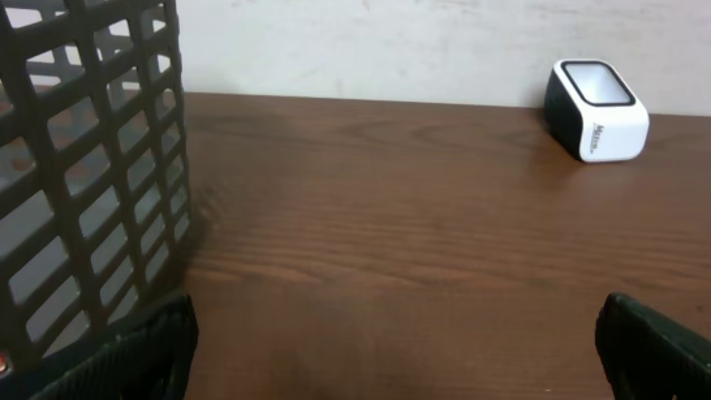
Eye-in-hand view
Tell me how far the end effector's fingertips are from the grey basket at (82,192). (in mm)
159
